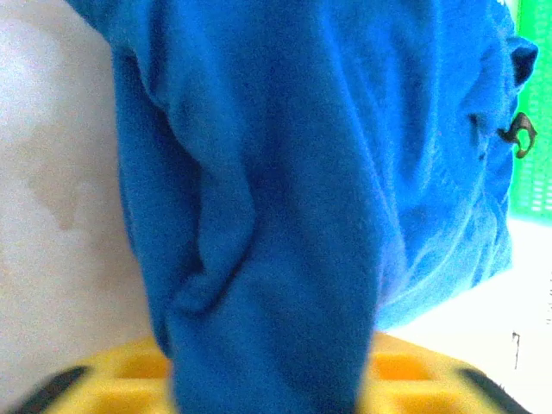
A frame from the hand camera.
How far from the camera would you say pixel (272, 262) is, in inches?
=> Roughly 2.4 inches from the viewpoint.
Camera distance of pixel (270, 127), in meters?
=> I'd estimate 0.063 meters.
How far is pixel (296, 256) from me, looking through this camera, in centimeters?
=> That's 6.1 centimeters.
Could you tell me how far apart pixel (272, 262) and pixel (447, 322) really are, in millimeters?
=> Best guess: 302 millimeters.
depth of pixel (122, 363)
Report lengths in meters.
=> 0.066 meters from the camera.
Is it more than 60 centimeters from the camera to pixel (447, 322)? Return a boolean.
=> False
